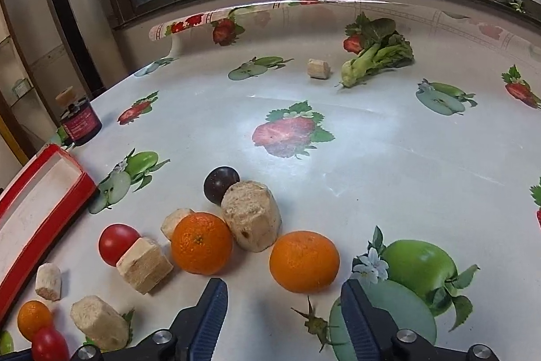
Which way, left or right, should the red tomato at column 116, row 238 be dragged across the image to reach the orange at column 304, row 260?
A: left
B: right
B: right
Is the orange at column 304, row 260 more than 80 mm wide?
A: No
B: Yes
A: No
If the green fruit at column 421, row 266 were picked up and set down at the red tomato at column 116, row 238, which way would it have moved across the image: left or right?
A: left
B: right
A: left
